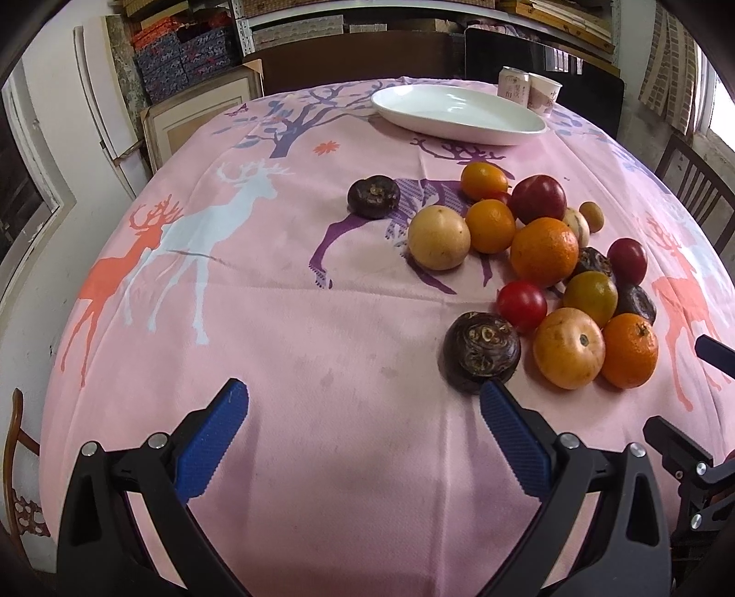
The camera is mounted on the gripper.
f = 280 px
Is the spot at pixel (x=431, y=199) in excess of 5.5 in from the lens? Reply YES or NO. YES
Is the spot at pixel (x=255, y=500) in excess of 7 in from the lens? Reply YES or NO. NO
How far away from the viewer does the spot at pixel (x=484, y=74) sit (inches)? 32.0 in
